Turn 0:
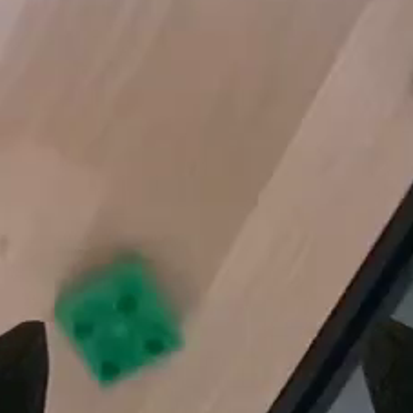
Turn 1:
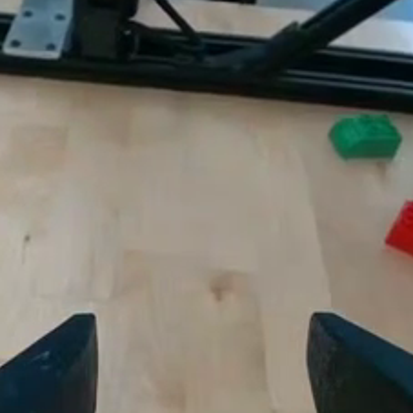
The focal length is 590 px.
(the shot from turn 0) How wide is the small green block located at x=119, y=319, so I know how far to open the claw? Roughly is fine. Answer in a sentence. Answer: A gripper closing on the small green block located at x=119, y=319 needs an opening of about 3 cm.
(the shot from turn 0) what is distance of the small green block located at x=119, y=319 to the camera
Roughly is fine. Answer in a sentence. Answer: The distance from the camera to the small green block located at x=119, y=319 is 19 cm.
